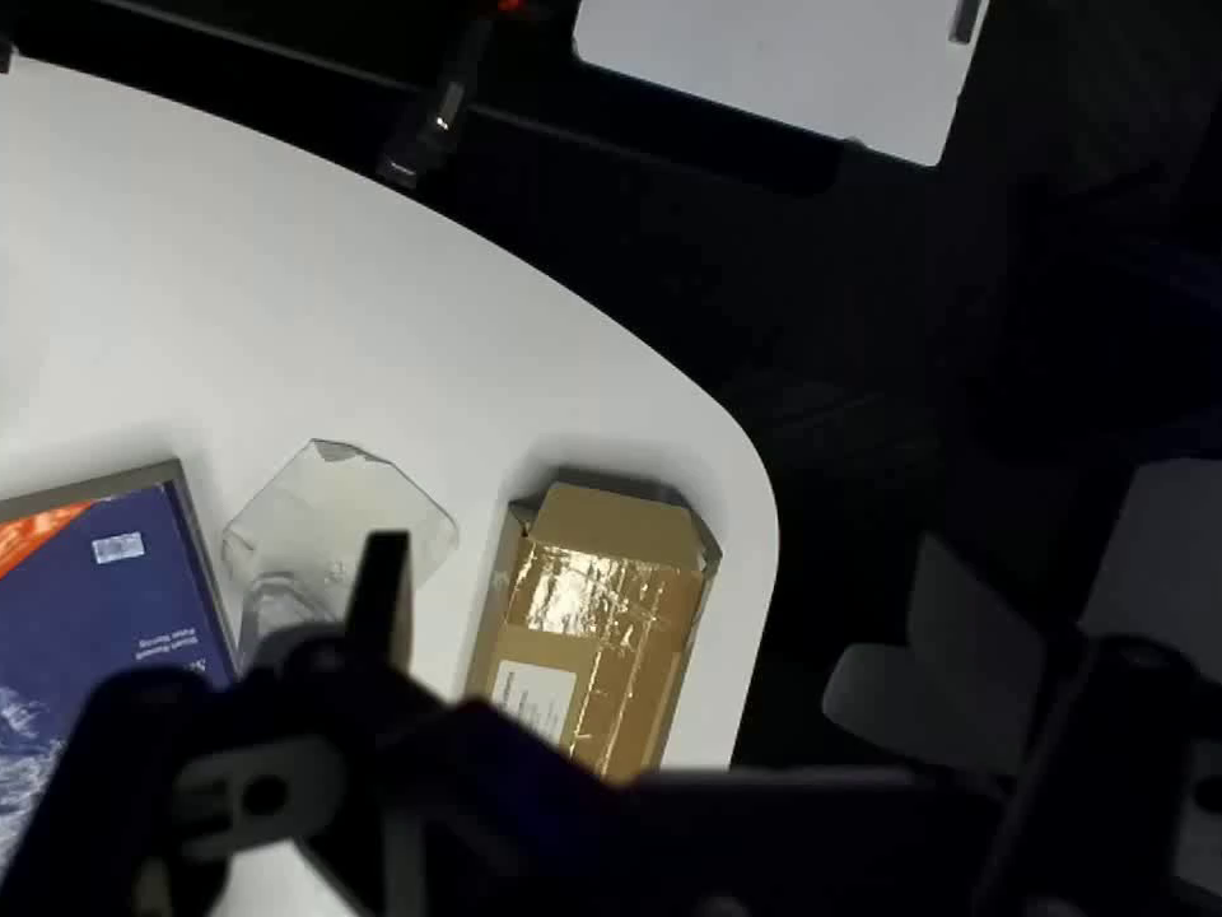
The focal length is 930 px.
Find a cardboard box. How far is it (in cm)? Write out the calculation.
Location: (605, 562)
Edges: (487, 597), (688, 655)
Size in the image = √((688 − 487)² + (655 − 597)²) = 209 px
Real size ≈ 14.0 cm
Depth = focal length × real size / size in the image = 930 × 14.0 / 209 = 62.3 cm
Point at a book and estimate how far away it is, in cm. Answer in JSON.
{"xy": [22, 596], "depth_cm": 53.0}
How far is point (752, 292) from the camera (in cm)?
161.7
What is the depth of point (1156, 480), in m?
1.700
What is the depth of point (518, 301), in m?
0.593
